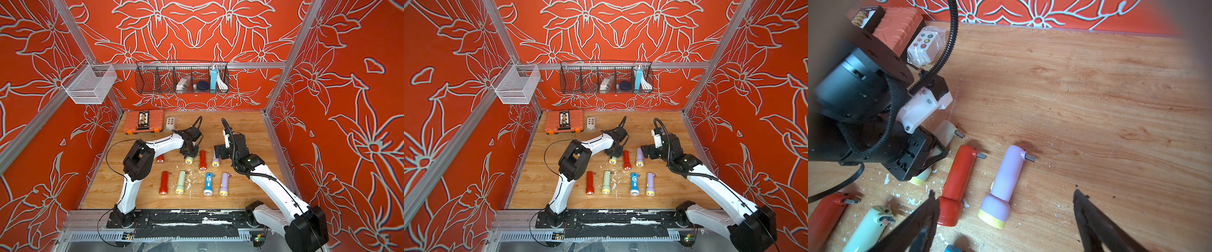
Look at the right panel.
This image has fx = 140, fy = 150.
Does the direction the gripper faces take it within 40 millimeters of the purple flashlight located at column 1007, row 174?
nope
In the direction the gripper is pointing, how far off is the purple flashlight located at column 1007, row 174, in millimeters?
approx. 116 millimeters
